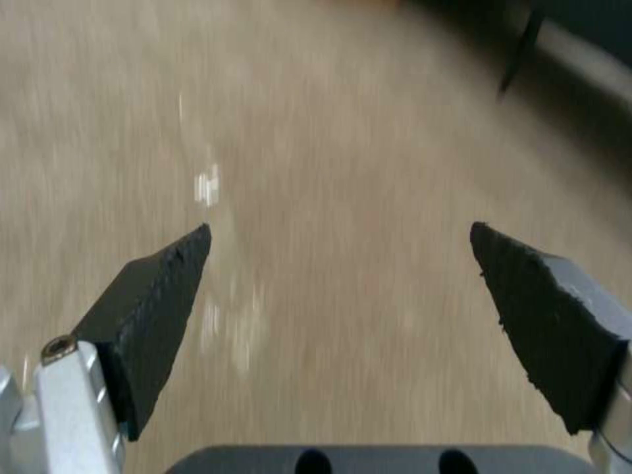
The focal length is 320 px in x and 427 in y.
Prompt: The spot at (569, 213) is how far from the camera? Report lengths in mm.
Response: Roughly 670 millimeters from the viewpoint.

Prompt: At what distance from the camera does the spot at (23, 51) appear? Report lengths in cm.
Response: 41.6 centimeters, roughly.

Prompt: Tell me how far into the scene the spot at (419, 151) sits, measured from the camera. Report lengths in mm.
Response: It's roughly 606 millimeters from the lens.

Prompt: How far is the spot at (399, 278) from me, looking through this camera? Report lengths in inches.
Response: Around 16.7 inches.

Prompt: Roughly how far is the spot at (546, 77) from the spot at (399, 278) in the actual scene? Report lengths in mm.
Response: Roughly 1040 millimeters.

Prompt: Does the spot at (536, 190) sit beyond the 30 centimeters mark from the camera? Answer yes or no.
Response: yes

